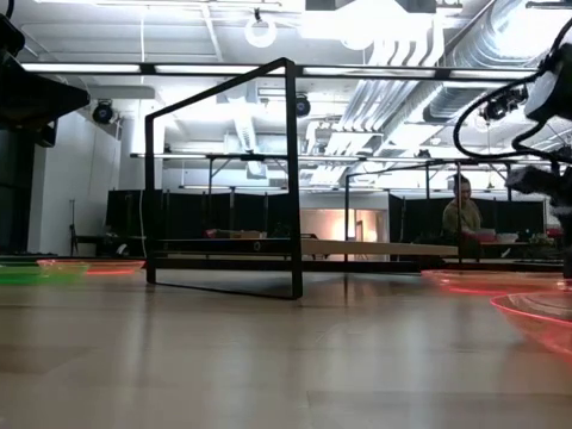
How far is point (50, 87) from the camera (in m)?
0.379
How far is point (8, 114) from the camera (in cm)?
37.1
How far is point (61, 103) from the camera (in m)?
0.381
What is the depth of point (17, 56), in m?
0.432
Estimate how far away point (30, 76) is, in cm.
37.4
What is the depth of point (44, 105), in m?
0.376
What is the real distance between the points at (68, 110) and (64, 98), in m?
0.017
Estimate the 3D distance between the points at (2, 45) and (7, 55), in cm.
5.4
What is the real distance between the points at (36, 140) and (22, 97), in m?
0.078
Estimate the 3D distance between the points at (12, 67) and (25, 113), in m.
0.043
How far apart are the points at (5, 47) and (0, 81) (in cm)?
7.8
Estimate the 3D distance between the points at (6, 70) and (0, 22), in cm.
6.7
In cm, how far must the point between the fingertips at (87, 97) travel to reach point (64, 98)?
2.1
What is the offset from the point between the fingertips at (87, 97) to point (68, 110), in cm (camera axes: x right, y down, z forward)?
-2.1, 1.2, 0.3
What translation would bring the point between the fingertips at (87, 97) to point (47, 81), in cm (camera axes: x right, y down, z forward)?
-3.2, -1.1, -1.5
